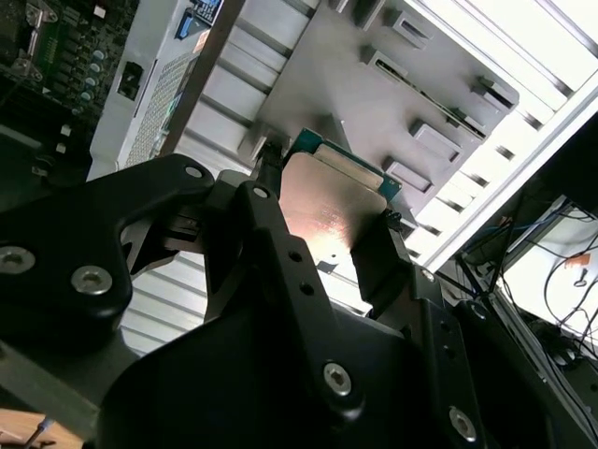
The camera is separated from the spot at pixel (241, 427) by 2.2 in.
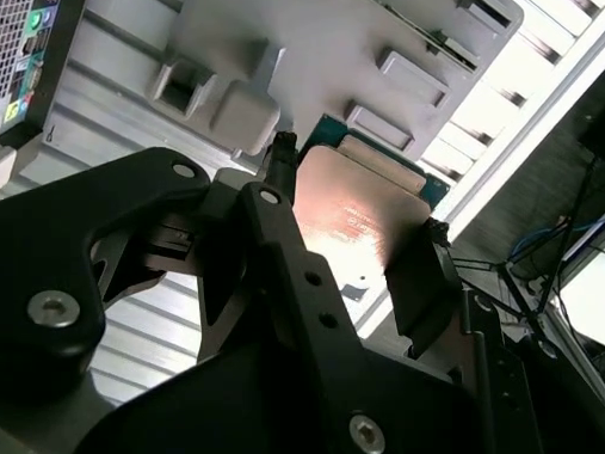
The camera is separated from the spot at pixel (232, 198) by 4.4 in.
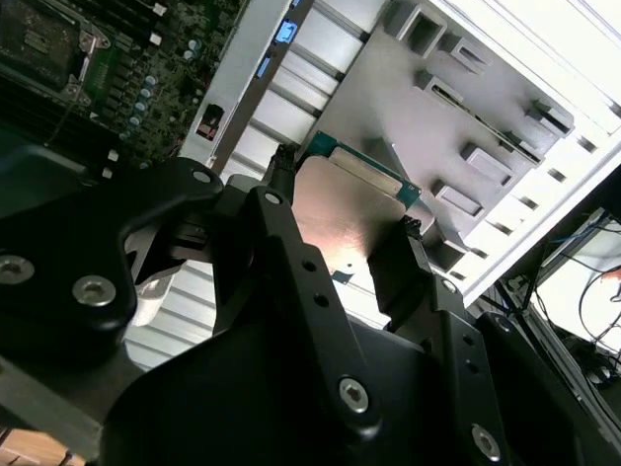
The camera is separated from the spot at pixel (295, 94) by 14.5 in.
